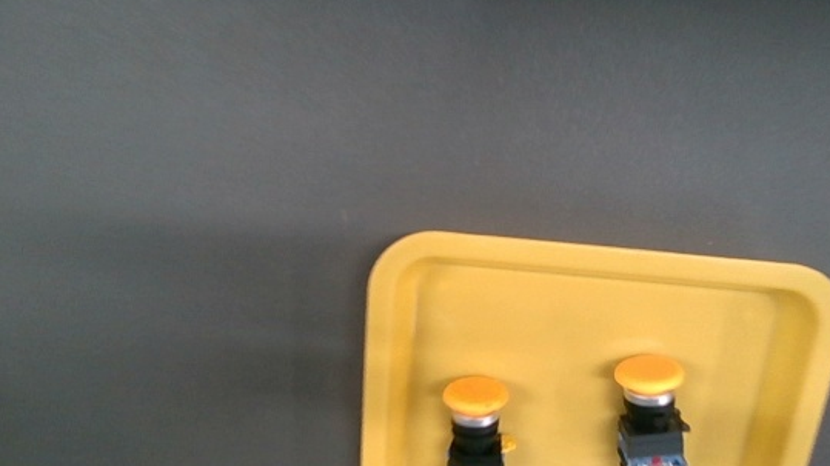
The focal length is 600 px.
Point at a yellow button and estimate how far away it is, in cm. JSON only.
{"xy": [641, 374], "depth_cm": 34.7}
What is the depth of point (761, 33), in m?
0.314
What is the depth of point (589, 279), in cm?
35.5
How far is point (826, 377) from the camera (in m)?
0.335
